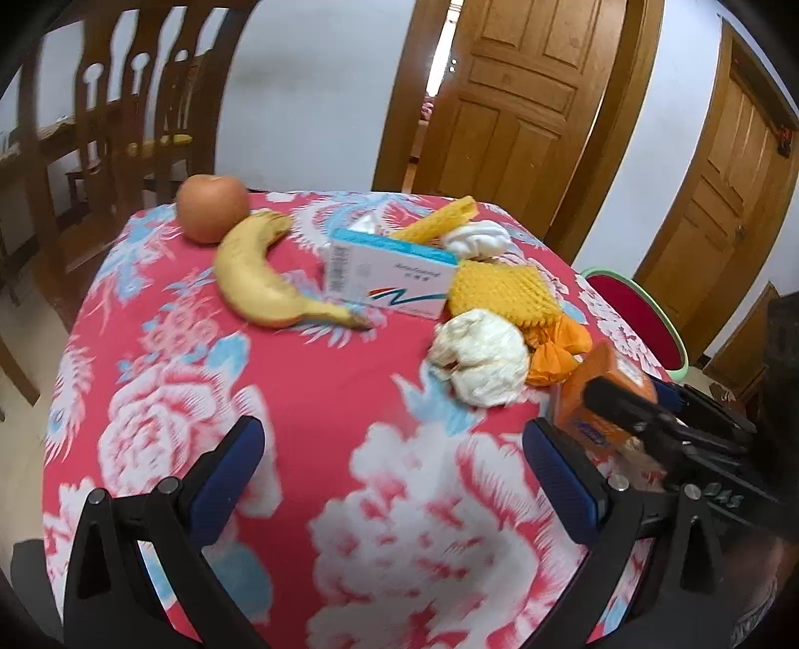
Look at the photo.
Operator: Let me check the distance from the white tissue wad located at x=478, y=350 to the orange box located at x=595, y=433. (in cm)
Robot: Around 8.6 cm.
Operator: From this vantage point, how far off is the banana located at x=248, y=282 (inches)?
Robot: Around 6.9 in.
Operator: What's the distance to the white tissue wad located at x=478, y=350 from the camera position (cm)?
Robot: Around 16.5 cm.
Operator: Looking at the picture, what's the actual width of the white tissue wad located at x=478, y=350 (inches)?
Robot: Around 2.4 in.
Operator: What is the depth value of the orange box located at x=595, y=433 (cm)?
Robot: Around 14.0 cm.
